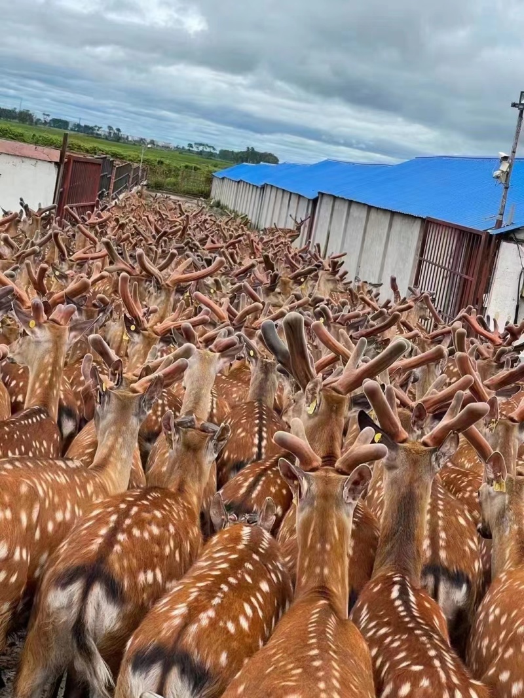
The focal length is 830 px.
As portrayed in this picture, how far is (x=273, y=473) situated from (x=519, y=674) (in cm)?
186

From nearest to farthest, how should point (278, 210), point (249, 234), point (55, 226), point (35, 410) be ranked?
point (35, 410)
point (55, 226)
point (249, 234)
point (278, 210)

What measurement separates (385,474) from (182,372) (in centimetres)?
130

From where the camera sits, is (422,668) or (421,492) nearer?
(422,668)

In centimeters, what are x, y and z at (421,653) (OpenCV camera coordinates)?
(53, 101, 274)

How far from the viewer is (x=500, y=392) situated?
518 cm

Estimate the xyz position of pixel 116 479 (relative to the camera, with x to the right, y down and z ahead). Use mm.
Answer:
(-716, 644, 4066)

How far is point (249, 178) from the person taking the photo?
4409 centimetres

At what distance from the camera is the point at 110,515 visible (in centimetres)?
330

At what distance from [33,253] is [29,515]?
17.8 ft

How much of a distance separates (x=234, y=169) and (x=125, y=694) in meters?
55.0

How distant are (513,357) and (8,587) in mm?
4774

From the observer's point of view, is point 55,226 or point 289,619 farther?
point 55,226

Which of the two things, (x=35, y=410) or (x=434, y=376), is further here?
(x=434, y=376)

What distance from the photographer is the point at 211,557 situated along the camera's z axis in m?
3.28

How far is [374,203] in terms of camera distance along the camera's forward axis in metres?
19.1

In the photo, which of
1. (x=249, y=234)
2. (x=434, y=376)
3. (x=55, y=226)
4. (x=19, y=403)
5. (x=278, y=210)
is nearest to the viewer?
(x=19, y=403)

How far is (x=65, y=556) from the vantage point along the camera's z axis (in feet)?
10.1

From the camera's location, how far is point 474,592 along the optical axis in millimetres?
3756

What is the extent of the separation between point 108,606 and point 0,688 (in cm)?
92

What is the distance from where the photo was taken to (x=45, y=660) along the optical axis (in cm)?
302

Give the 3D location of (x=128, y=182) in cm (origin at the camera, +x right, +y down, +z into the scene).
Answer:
(-571, -716, 3547)

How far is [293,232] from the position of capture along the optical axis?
68.7 feet
